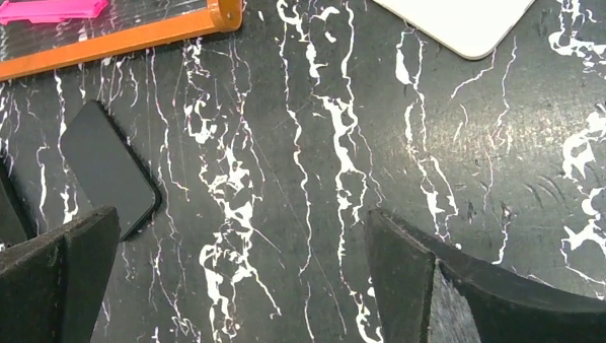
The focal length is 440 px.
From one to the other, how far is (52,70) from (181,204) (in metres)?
0.24

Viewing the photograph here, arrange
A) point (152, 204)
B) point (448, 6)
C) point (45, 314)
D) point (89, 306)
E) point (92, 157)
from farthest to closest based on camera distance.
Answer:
point (92, 157), point (152, 204), point (448, 6), point (89, 306), point (45, 314)

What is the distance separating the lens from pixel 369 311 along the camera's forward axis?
1.097 ft

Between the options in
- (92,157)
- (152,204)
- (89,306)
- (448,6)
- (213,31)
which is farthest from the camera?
(92,157)

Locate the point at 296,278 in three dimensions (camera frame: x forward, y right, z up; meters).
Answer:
(0.357, -0.006, -0.086)

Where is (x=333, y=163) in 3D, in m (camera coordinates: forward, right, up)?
(0.349, 0.023, 0.006)

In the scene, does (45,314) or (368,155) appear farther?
(368,155)

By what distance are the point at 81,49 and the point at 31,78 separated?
11.7cm

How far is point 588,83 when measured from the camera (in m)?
0.29

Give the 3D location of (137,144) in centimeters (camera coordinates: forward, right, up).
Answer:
(42.6, -16.6, 2.7)

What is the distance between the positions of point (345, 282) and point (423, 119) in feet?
0.44

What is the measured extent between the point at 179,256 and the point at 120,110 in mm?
164

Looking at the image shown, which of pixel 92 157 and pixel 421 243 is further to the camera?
pixel 92 157

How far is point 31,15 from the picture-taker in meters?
0.44

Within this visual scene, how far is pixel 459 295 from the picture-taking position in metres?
0.09

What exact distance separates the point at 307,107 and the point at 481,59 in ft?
0.43

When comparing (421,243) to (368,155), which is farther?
(368,155)

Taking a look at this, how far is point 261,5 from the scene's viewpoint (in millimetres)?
380

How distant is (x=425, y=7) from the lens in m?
0.33

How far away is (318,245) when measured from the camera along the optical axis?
351mm

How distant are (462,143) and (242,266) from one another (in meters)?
0.20

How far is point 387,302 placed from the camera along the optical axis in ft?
0.42

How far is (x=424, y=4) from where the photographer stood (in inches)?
12.88
